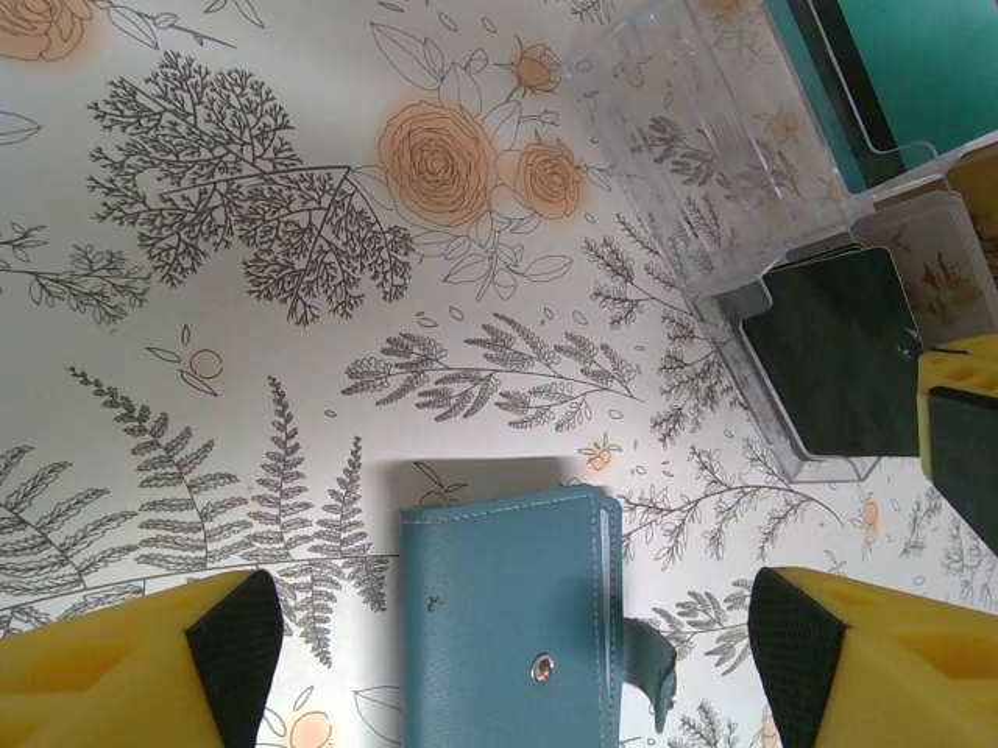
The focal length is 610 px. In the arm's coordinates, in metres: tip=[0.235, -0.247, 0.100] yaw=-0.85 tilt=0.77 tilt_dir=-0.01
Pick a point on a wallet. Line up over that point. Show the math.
Wallet: at (521, 647)
Going straight down, the gripper lands at: (344, 527)
Error right in the picture ≈ 0.046 m
Error up in the picture ≈ -0.035 m
Picture right, in the arm's axes = (cos(yaw), sin(yaw)) = (cos(-0.85), sin(-0.85)) = (0.660, -0.751)
Picture up, in the arm's axes = (-sin(yaw), cos(yaw)) = (0.751, 0.660)
Move = error right × picture right + error up × picture up = 0.046 × (0.660, -0.751) + (-0.035) × (0.751, 0.660) = (0.004, -0.058) m
Target = tip + move = (0.235, -0.247) + (0.004, -0.058) = (0.239, -0.305) m
Length of the move = √(0.004² + (-0.058)²) = 0.058 m
Lined up to begin with (within 0.02 m)? 0.058 ≥ 0.02, so no
